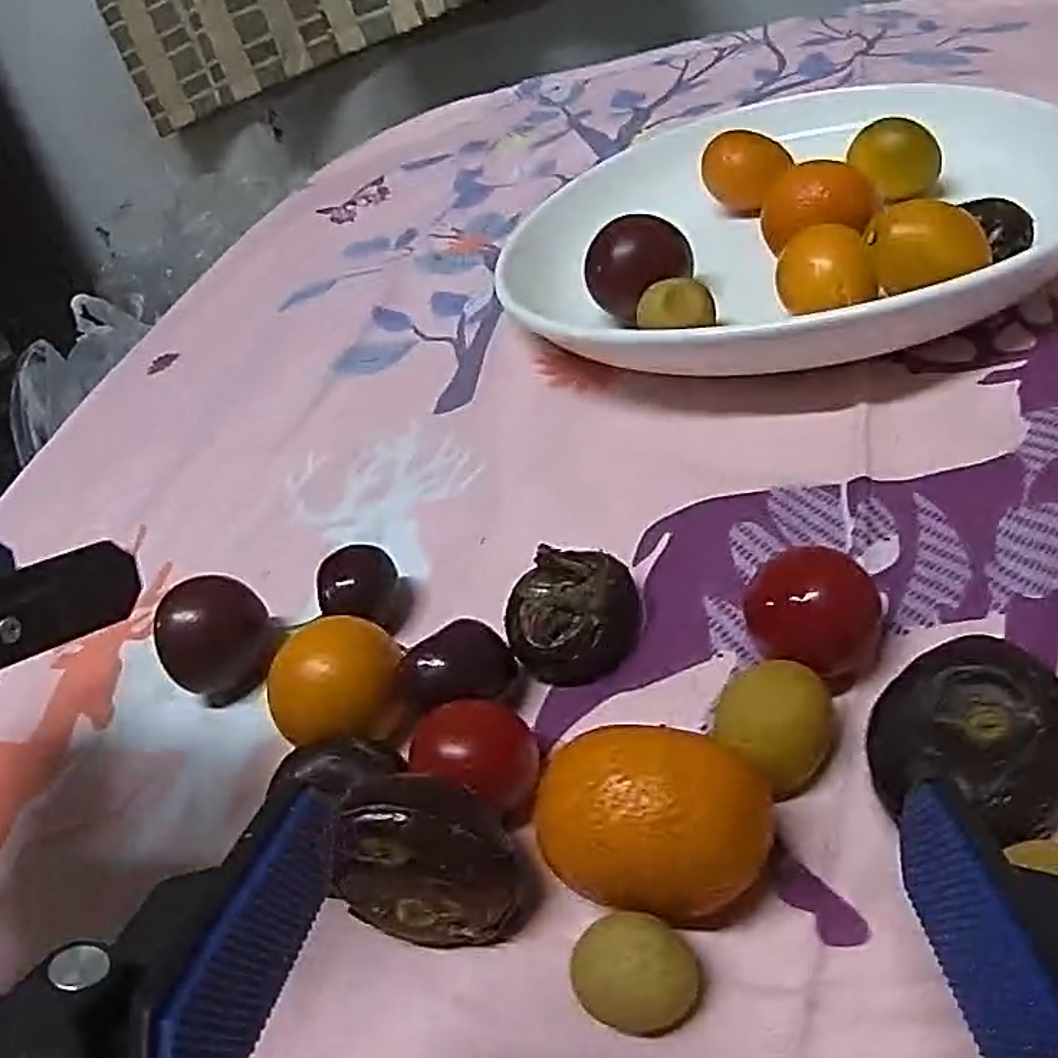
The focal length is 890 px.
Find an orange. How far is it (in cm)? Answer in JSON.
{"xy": [650, 818], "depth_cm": 14.6}
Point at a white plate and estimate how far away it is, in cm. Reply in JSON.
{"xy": [1025, 150], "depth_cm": 32.6}
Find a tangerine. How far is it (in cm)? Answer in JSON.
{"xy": [825, 266], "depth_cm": 26.5}
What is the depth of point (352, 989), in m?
0.175
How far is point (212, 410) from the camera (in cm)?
42.7
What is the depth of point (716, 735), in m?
0.180
